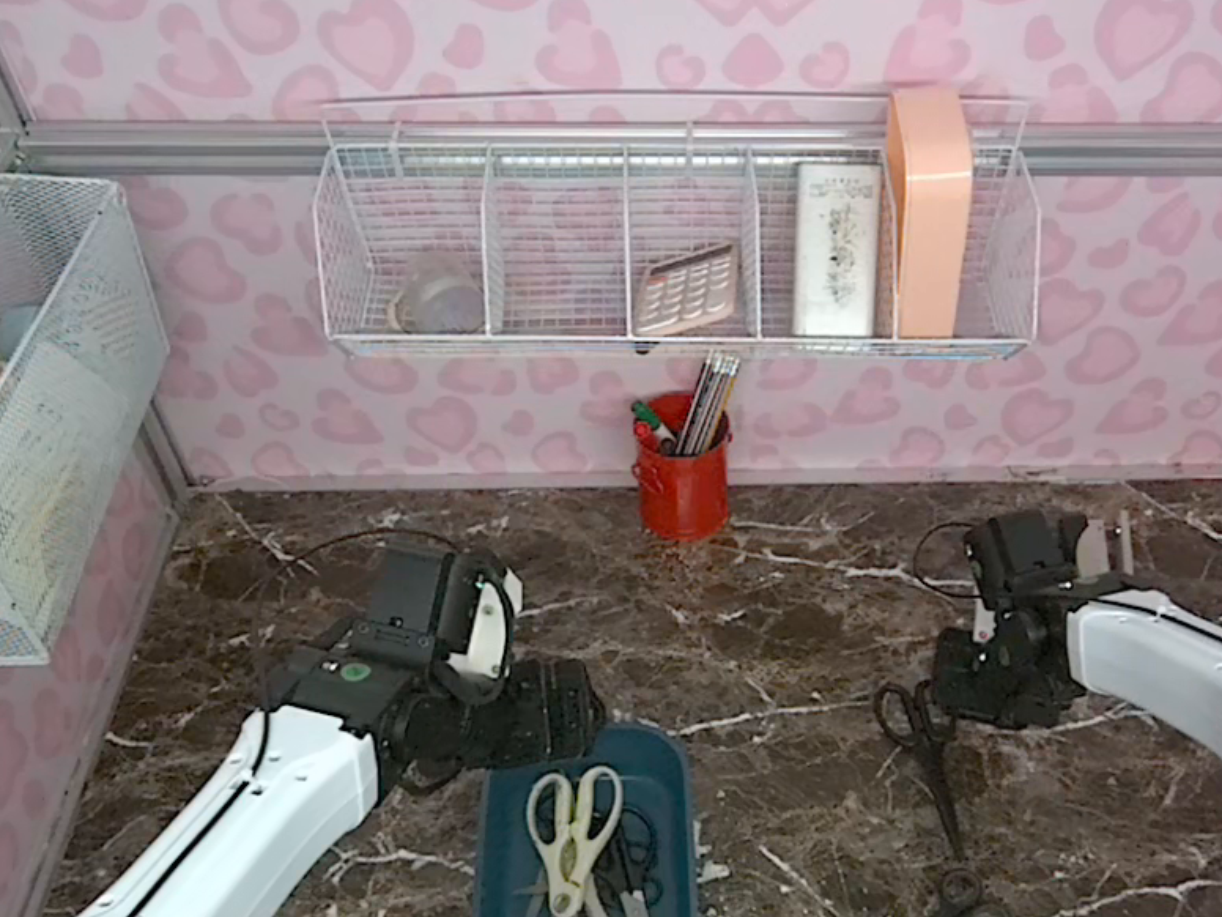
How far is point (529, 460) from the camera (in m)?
1.259
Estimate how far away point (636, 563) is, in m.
1.171
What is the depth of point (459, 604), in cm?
69.2
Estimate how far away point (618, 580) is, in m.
1.157
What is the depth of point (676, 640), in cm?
110.6
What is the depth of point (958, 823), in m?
0.978
